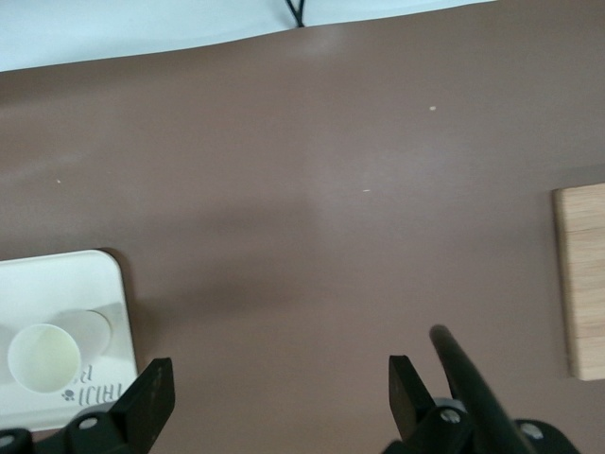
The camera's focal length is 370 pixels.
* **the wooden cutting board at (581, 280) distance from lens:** 439 millimetres
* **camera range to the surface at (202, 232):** 453 millimetres
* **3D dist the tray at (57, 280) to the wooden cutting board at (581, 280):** 648 millimetres
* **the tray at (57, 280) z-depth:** 457 millimetres
